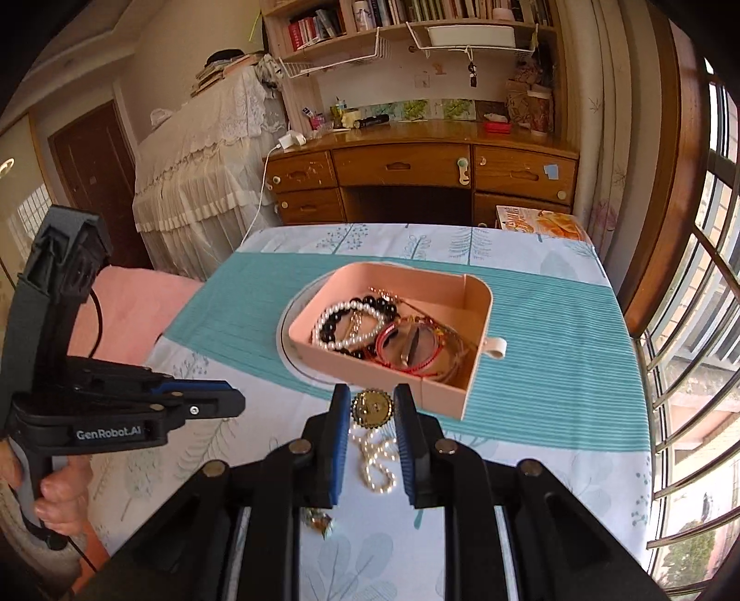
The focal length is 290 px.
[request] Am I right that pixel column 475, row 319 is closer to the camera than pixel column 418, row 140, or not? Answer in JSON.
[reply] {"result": true}
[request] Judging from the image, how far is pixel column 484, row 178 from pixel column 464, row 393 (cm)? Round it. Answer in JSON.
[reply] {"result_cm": 80}
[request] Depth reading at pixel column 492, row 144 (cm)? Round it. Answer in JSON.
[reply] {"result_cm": 66}
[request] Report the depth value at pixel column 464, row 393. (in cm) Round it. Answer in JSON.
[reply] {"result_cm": 19}
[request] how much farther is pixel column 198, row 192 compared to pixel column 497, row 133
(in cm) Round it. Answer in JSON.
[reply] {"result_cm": 41}
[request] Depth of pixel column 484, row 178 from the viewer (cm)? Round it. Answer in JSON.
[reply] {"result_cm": 75}
